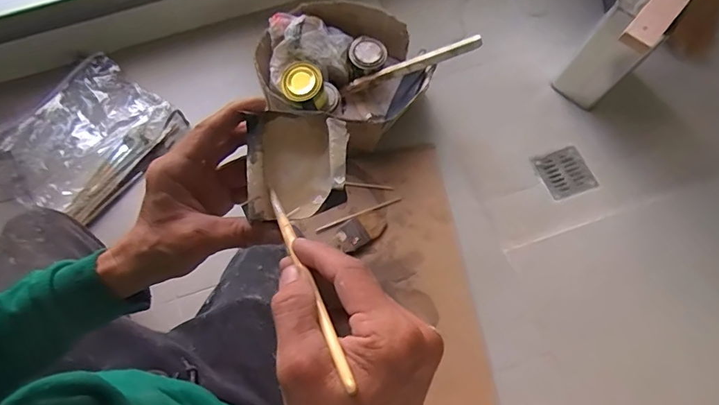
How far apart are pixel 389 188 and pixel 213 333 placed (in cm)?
46.1

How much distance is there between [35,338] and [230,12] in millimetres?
853

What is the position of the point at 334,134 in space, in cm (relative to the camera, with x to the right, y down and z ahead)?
(-1.8, -4.8, 32.7)

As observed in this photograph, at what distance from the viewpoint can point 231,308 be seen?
0.565m

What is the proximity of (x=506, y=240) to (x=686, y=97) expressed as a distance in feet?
1.947

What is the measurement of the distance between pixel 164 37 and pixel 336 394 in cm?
99.5

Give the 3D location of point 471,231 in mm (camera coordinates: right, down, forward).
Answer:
(208, 57, 908)

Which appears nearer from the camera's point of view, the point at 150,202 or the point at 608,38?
the point at 150,202

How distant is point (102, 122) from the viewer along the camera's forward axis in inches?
34.00

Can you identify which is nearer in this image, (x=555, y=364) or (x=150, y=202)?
(x=150, y=202)

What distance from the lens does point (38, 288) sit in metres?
0.316

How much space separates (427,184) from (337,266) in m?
0.702

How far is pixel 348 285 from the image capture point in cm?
23.3

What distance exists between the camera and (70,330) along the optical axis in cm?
34.2

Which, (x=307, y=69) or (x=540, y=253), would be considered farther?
(x=540, y=253)

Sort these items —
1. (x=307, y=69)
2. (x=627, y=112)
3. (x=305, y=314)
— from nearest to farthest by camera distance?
(x=305, y=314), (x=307, y=69), (x=627, y=112)

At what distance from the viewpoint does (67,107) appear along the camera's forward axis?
2.952ft

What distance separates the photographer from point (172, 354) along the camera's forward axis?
527 mm

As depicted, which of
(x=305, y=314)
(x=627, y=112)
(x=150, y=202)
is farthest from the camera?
(x=627, y=112)

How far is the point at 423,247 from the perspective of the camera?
0.888 metres

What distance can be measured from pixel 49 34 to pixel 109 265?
821 millimetres

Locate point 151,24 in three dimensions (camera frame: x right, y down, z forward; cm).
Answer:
(-44.2, -37.5, 95.5)

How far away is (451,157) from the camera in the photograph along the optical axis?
3.150 ft
